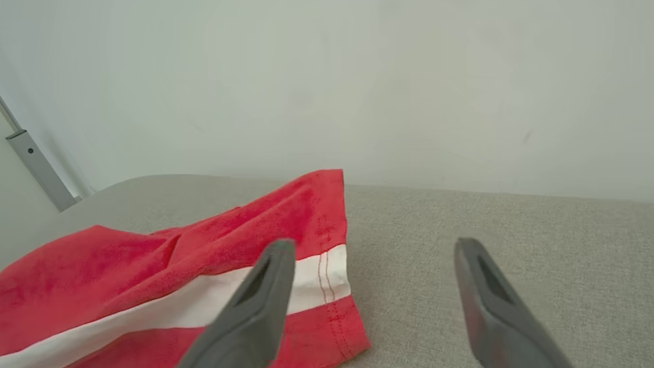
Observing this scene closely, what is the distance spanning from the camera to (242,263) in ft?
0.789

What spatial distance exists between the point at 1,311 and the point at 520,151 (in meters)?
0.500

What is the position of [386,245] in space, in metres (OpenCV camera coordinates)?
(0.048, 0.050, 0.321)

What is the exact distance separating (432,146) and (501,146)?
89mm

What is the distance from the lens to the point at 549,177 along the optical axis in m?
0.464

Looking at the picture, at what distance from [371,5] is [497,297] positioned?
0.449 meters

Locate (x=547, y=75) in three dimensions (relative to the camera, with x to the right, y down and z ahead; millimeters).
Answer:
(236, -118, 410)

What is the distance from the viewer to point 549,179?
0.465m

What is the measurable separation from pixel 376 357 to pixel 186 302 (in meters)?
0.114

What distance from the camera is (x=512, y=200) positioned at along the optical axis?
35.1 cm

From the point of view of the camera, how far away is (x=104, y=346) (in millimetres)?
244

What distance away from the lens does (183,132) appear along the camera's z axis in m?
0.744

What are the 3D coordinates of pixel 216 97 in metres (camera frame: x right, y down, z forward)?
(-0.168, -0.134, 0.662)

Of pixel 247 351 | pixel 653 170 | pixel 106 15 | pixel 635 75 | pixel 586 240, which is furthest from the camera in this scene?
pixel 106 15

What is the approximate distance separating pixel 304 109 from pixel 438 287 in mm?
384

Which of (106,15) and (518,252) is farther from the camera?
(106,15)

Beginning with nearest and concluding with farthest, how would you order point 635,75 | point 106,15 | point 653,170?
point 635,75 → point 653,170 → point 106,15

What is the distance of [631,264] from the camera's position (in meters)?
0.245

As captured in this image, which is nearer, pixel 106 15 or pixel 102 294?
pixel 102 294

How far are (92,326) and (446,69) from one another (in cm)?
41.1

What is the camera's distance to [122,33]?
0.688 meters

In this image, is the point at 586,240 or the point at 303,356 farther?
the point at 586,240

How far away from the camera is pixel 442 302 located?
254mm
